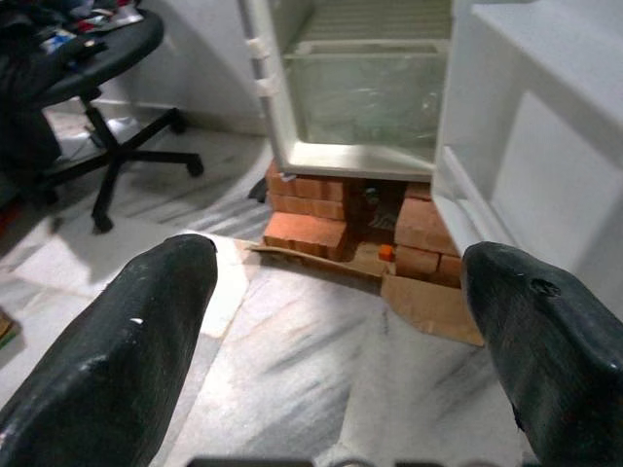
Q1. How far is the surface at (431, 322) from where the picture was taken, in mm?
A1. 846

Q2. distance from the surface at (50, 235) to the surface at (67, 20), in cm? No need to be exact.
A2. 63

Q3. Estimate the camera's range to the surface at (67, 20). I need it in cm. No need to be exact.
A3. 94

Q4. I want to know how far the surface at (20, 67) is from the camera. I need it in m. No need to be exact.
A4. 0.85

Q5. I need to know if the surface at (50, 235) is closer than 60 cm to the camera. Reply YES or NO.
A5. NO

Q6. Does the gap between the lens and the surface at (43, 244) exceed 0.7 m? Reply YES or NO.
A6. YES

